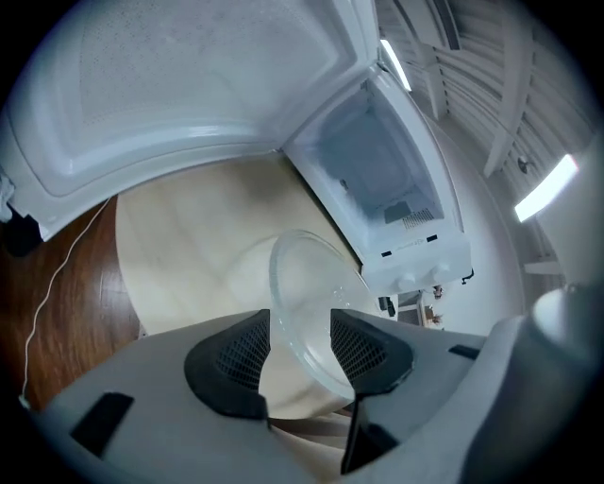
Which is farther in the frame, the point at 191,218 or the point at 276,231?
the point at 276,231

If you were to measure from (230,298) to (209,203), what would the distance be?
113 mm

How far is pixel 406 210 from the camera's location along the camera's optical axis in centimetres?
32.1

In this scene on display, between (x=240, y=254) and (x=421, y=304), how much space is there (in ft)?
7.585

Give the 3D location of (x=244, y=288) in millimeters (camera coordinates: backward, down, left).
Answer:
(-152, 53, 67)

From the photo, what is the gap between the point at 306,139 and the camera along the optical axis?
26.9 cm

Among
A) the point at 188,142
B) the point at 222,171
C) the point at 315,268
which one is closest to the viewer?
the point at 188,142

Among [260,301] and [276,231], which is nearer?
[260,301]

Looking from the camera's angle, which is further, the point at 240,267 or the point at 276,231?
the point at 276,231

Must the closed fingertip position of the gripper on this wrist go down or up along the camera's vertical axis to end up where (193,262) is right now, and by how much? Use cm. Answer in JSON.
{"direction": "up", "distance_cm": 3.3}

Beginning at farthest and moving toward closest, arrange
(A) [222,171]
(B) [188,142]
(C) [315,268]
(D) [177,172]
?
(C) [315,268] > (A) [222,171] > (D) [177,172] > (B) [188,142]

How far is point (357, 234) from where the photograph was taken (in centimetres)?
30.6

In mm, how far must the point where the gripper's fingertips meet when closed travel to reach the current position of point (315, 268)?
130

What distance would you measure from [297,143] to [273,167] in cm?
7.3

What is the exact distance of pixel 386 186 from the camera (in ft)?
1.413

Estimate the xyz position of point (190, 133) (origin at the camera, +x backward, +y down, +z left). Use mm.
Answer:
(-95, -104, 108)

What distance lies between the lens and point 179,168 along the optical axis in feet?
0.405

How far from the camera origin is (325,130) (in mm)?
328

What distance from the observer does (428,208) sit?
259 millimetres

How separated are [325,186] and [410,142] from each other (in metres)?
0.176

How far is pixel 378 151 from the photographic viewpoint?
0.380 meters

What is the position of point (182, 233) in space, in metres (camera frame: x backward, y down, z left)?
(-0.121, -0.008, 0.125)

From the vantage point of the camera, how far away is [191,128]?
0.090 metres

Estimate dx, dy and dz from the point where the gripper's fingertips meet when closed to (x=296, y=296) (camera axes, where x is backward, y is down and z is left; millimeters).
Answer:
(-88, 25, 18)

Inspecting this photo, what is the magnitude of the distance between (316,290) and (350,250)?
0.177m

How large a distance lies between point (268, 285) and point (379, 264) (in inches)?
9.98

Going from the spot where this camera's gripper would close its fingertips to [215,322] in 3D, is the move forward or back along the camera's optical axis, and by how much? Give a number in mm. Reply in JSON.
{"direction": "back", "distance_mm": 46}
